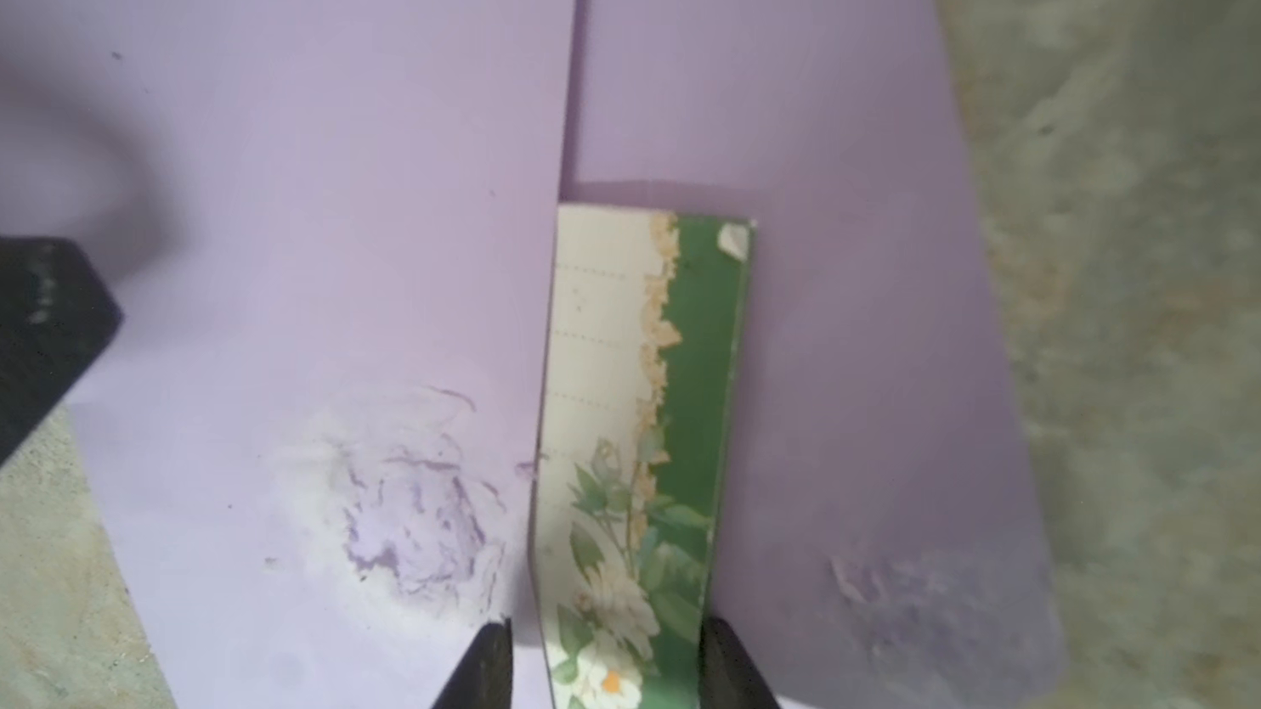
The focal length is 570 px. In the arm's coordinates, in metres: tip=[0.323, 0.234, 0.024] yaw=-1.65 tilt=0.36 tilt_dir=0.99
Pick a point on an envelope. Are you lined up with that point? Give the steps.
Envelope: pixel (319, 23)
Where the gripper would land: (590, 647)
Offset right in the image ≈ -0.039 m
Offset up in the image ≈ 0.091 m
Image right, in the arm's axes = (cos(yaw), sin(yaw)) = (cos(-1.65), sin(-1.65)) = (-0.079, -0.997)
Image up, in the arm's axes = (-sin(yaw), cos(yaw)) = (0.997, -0.079)
Move = offset right × image right + offset up × image up = -0.039 × (-0.079, -0.997) + 0.091 × (0.997, -0.079) = (0.094, 0.032) m
Goal = tip + move = (0.323, 0.234) + (0.094, 0.032) = (0.417, 0.266) m
Length of the move = √(0.094² + 0.032²) = 0.099 m
Lined up (within 0.02 m)? 0.099 ≥ 0.02, so no
